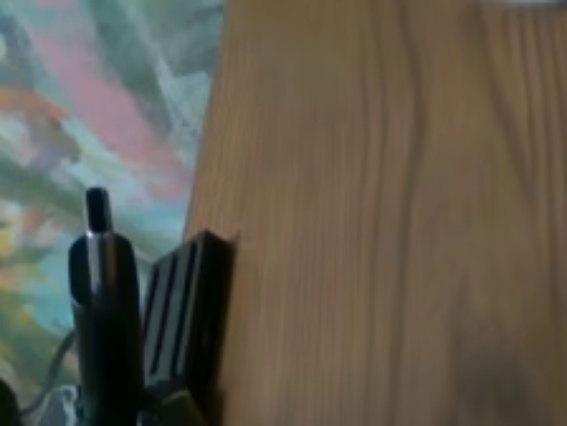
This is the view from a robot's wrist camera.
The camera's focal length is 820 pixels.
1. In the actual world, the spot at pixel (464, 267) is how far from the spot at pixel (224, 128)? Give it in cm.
About 30.5 cm, straight-line.
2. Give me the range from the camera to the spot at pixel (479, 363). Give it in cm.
35.3 cm, roughly.
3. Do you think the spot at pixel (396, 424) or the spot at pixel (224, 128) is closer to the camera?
Going with the spot at pixel (396, 424).
